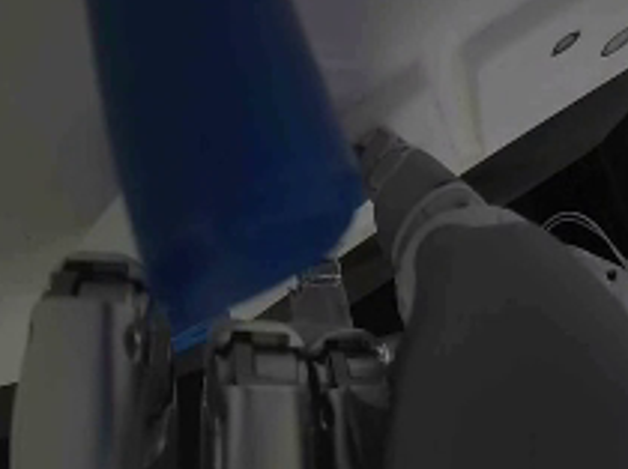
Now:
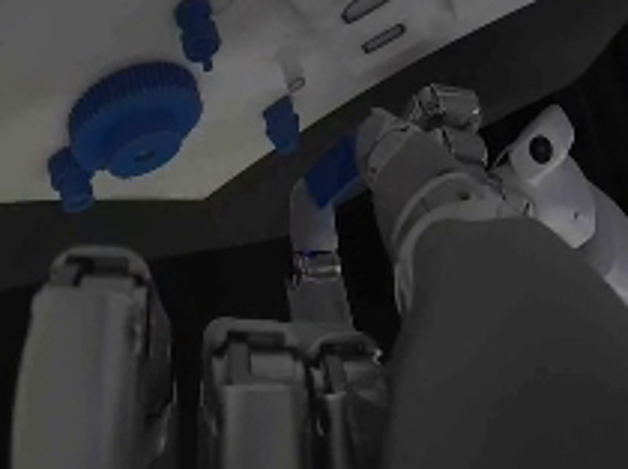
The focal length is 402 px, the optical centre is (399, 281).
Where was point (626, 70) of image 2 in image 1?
out of view
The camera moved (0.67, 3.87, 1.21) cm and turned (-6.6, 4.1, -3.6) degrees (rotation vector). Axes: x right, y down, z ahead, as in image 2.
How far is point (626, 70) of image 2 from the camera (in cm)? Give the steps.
Match in image 1: out of view, so can't triangulate
Estimated depth ≈ 125.9 cm
